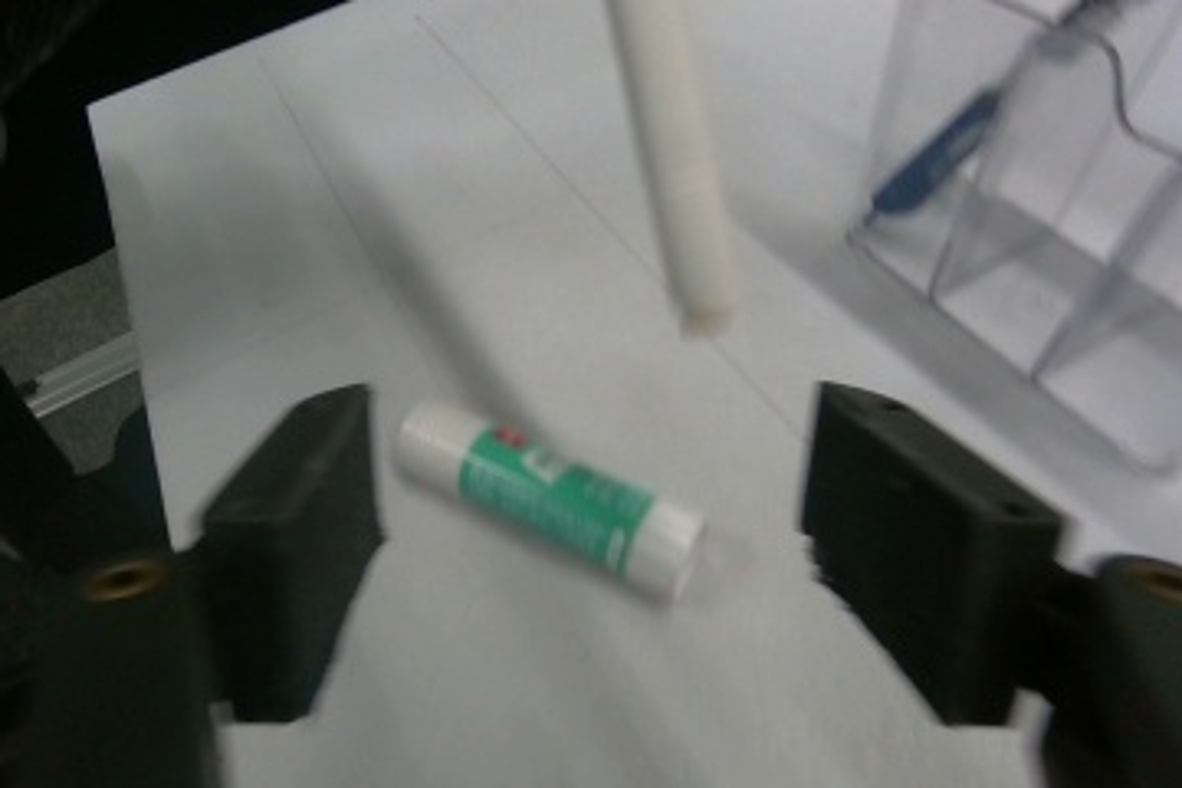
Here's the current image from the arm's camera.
Hey, how wide's the green-and-white glue stick at (549, 500) (inches)? A rough figure will do. Answer: 1 in.
How long is the green-and-white glue stick at (549, 500) please (inches)? A rough figure will do. Answer: 4 in.
